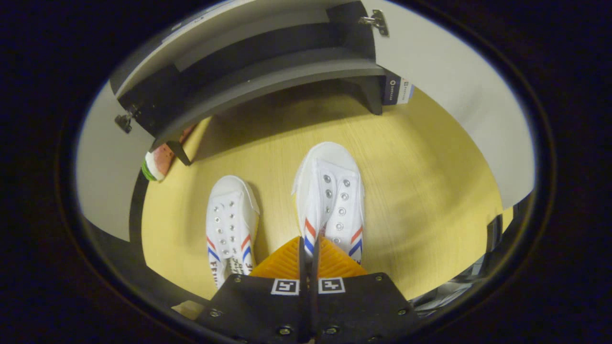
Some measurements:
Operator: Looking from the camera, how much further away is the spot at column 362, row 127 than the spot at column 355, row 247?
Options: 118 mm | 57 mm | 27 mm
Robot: 118 mm
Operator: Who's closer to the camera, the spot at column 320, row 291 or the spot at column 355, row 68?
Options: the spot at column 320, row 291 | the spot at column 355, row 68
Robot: the spot at column 320, row 291
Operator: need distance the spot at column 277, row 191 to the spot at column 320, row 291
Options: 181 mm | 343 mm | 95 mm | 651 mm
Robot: 181 mm
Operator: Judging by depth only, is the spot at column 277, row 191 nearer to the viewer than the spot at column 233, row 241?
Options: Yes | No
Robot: No
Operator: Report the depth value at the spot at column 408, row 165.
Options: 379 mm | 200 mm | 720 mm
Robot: 200 mm
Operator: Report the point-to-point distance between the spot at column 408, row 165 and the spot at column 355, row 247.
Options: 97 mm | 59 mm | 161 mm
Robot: 161 mm
